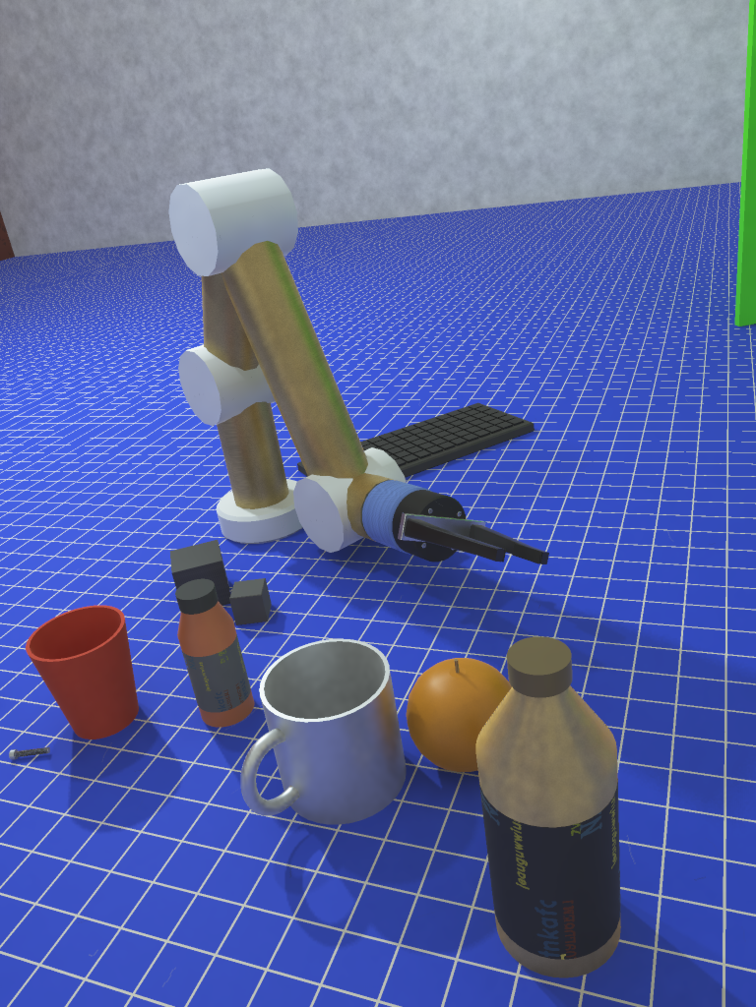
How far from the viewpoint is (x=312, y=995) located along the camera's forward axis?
445 millimetres

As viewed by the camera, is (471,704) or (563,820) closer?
(563,820)

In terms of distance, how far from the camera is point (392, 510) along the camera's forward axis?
0.76 meters

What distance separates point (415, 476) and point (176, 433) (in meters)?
0.48

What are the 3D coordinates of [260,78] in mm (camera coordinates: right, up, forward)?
(-507, 1836, 3547)

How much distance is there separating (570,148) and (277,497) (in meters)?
2.82

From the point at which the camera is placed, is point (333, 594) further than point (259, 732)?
Yes

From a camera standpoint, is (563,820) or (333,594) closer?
(563,820)

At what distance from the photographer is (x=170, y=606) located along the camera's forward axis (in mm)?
841

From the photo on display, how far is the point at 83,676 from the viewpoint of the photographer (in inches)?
24.82

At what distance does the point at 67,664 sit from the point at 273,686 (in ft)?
0.56

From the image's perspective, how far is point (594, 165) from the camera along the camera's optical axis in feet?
10.63

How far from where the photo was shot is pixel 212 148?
376.7 centimetres

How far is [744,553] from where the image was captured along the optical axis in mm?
780

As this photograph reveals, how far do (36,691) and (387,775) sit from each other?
1.194 feet

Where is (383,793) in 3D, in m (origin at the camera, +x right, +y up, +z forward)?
(0.004, -0.195, 0.553)

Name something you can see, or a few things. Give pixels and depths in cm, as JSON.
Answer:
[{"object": "bottle", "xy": [213, 655], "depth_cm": 62.9}, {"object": "cube", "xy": [250, 601], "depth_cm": 77.9}]

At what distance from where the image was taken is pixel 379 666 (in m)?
0.57
